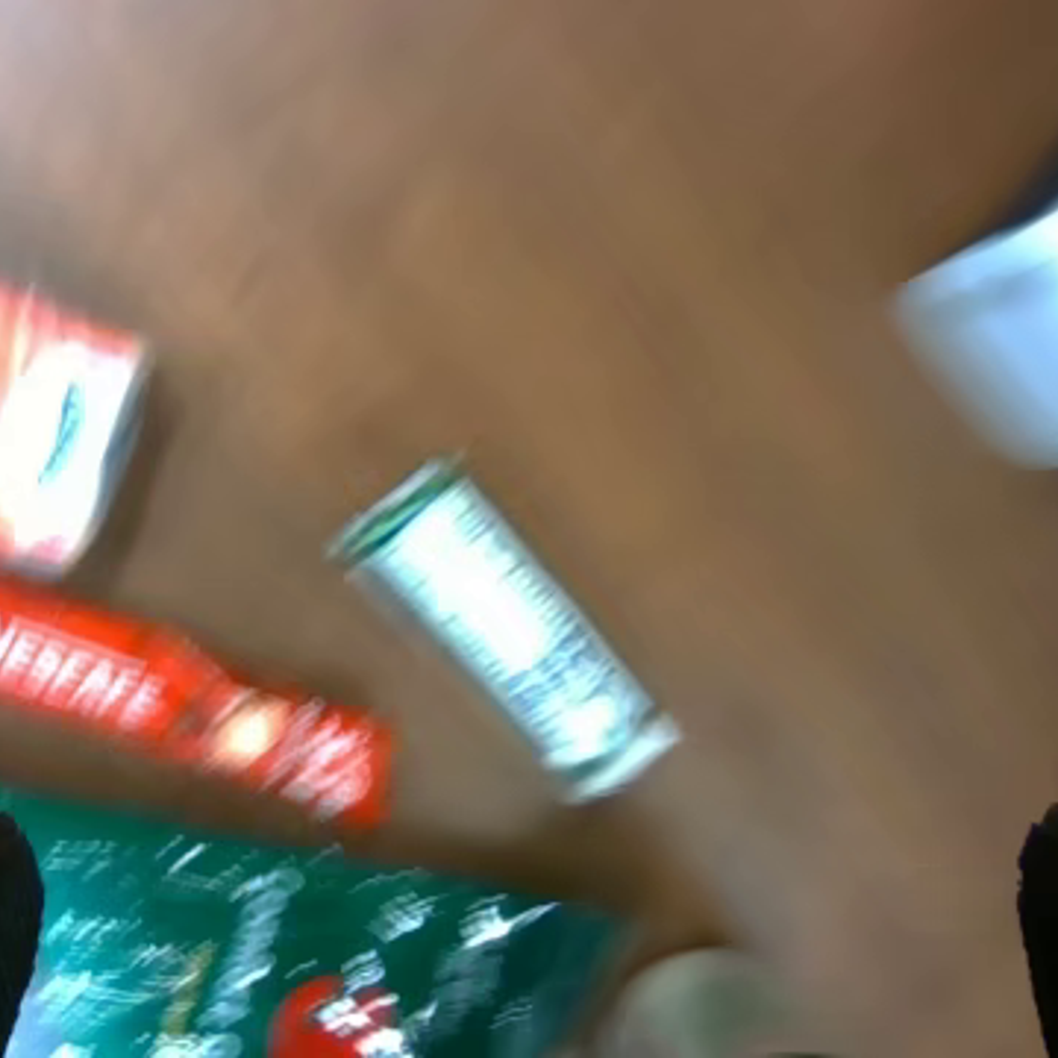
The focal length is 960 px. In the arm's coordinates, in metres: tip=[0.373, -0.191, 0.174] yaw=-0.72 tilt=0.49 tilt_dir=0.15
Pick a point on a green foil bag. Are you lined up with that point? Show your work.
Green foil bag: at (216, 936)
Spot straight below the gripper: (319, 592)
Offset right in the image ≈ -0.030 m
Offset up in the image ≈ -0.087 m
Image right, in the arm's axes = (cos(yaw), sin(yaw)) = (cos(-0.72), sin(-0.72)) = (0.752, -0.659)
Image up, in the arm's axes = (-sin(yaw), cos(yaw)) = (0.659, 0.752)
Move = offset right × image right + offset up × image up = -0.030 × (0.752, -0.659) + (-0.087) × (0.659, 0.752) = (-0.080, -0.046) m
New position = tip + move = (0.373, -0.191) + (-0.080, -0.046) = (0.293, -0.237) m
Distance to move = √((-0.080)² + (-0.046)²) = 0.092 m
Lined up (within 0.02 m)? 0.092 ≥ 0.02, so no
